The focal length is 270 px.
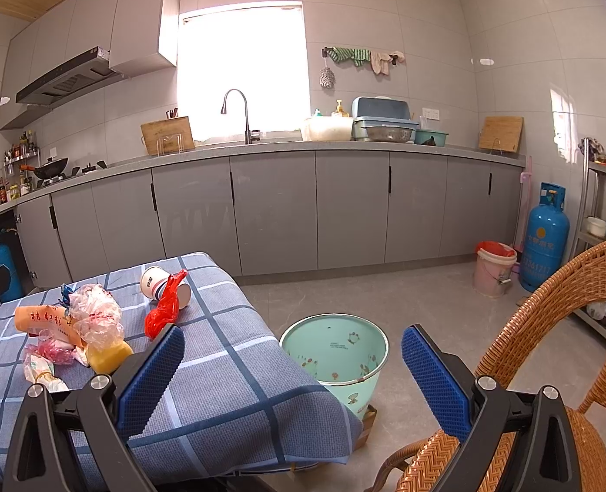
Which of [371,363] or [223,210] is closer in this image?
[371,363]

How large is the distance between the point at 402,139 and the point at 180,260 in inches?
52.28

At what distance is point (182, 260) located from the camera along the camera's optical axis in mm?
649

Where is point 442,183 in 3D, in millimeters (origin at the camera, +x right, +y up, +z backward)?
(836, 377, -1422)

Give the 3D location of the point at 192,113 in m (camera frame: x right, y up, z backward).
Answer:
(-0.764, 0.932, -1.599)

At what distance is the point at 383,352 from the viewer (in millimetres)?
488

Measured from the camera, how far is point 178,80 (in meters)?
1.494

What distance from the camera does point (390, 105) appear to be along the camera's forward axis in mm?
1552

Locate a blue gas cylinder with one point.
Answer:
[544, 240]

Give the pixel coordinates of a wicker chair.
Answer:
(521, 328)

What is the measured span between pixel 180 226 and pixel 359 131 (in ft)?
3.769

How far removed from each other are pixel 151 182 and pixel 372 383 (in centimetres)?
133.7

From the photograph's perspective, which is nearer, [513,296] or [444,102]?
[513,296]

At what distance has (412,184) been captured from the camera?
1.404m

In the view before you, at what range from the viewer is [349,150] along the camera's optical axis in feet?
4.264

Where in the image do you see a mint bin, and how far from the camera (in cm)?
(335, 357), 61.5 cm

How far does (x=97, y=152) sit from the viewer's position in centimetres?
155.1

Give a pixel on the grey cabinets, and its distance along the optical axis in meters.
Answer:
[335, 209], 1.401 meters

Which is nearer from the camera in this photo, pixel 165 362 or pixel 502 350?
pixel 165 362

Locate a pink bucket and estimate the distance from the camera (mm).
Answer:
(494, 266), 1186 mm

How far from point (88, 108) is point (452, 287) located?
291.7 centimetres

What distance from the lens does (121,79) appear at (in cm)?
137.9
